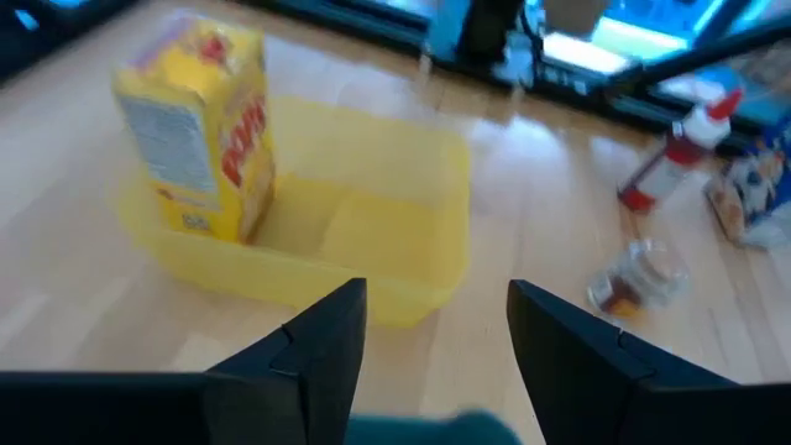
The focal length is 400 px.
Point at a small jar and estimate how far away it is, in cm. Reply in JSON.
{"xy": [638, 284], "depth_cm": 25.8}
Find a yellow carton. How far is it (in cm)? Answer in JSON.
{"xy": [190, 85], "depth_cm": 16.9}
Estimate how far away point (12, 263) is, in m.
0.236
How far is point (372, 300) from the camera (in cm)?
22.3
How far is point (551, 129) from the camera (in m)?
0.422
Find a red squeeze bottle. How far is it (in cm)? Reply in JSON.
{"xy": [696, 135], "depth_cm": 30.4}
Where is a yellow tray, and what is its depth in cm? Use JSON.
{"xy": [366, 220], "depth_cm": 30.4}
